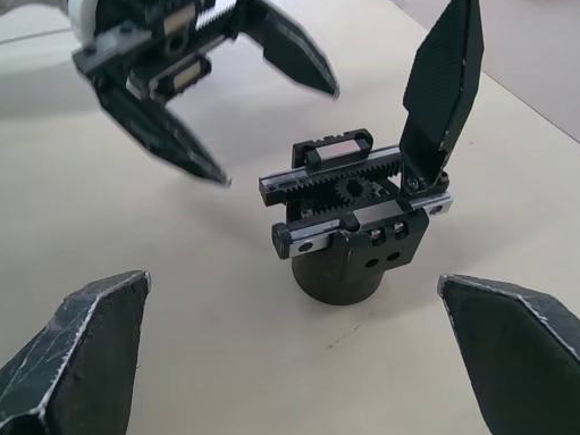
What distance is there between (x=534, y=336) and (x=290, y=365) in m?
0.134

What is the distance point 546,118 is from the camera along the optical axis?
1.022 feet

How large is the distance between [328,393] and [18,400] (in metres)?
0.148

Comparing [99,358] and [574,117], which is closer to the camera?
[99,358]

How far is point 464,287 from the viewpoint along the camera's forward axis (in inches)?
3.80

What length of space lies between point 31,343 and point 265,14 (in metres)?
0.204

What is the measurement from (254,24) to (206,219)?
105 mm

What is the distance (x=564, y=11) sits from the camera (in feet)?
1.332

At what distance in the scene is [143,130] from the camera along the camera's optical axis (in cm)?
19.0

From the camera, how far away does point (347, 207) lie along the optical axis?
0.175 meters

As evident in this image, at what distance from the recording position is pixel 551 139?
29.7cm

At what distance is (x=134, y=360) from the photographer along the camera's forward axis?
0.307 feet

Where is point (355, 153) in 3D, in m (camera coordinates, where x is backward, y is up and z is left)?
(-0.189, 0.027, -0.027)

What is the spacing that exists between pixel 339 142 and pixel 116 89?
0.098 metres

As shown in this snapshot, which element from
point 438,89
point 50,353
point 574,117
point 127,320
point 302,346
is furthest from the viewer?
point 574,117

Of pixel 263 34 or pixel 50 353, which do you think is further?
pixel 263 34

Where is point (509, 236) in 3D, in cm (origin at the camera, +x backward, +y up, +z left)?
(-24.2, -1.0, -11.7)

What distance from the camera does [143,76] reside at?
0.653 feet

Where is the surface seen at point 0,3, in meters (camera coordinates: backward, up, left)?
(-0.236, 0.116, 0.157)

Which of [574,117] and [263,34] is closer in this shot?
[263,34]

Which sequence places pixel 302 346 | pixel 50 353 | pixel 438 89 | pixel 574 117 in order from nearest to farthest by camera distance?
1. pixel 50 353
2. pixel 438 89
3. pixel 302 346
4. pixel 574 117

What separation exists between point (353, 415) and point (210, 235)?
11.3 cm

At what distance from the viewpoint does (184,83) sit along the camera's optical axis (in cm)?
22.8
